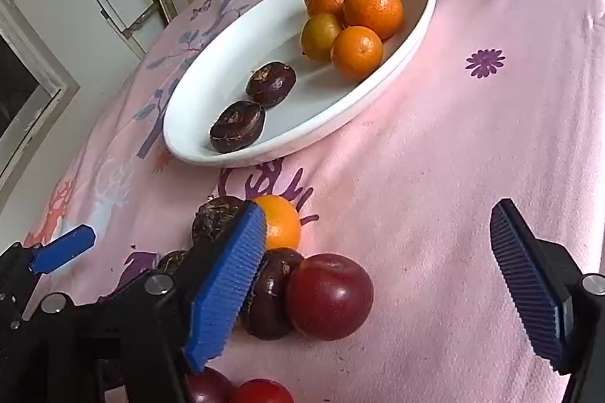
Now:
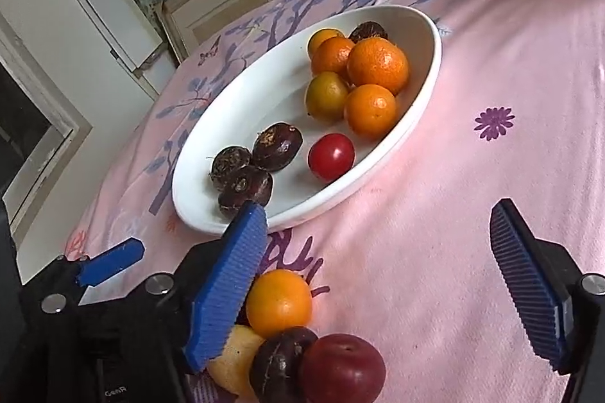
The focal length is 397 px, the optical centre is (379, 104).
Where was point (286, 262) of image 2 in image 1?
[276, 193]
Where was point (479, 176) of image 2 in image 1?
[469, 110]
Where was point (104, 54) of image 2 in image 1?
[94, 15]
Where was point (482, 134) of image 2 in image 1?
[473, 72]
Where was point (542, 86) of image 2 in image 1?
[532, 31]
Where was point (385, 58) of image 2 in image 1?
[381, 0]
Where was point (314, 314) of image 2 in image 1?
[302, 240]
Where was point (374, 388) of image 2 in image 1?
[362, 310]
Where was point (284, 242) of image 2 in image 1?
[274, 174]
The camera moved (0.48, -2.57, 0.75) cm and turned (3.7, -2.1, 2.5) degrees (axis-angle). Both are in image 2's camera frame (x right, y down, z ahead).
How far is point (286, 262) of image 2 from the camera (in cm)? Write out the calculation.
Same point in image 1: (276, 193)
Lens distortion: too large to triangulate
Estimated depth: about 23.3 cm
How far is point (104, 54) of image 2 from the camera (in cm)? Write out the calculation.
Same point in image 1: (94, 15)
Lens distortion: too large to triangulate
Estimated depth: about 124.5 cm
